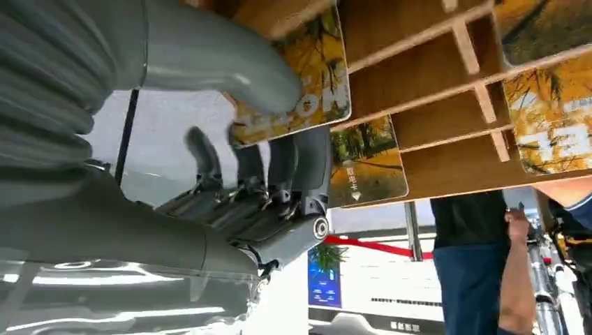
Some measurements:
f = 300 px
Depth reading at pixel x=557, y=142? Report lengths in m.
roughly 0.111 m
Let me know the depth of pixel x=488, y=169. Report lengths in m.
roughly 0.148 m
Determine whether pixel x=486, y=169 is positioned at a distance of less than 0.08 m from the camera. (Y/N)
N
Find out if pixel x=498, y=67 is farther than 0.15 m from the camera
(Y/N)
N
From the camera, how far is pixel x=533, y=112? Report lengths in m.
roughly 0.114 m
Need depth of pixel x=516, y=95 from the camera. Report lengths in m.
roughly 0.117 m
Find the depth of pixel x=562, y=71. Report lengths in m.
roughly 0.109 m
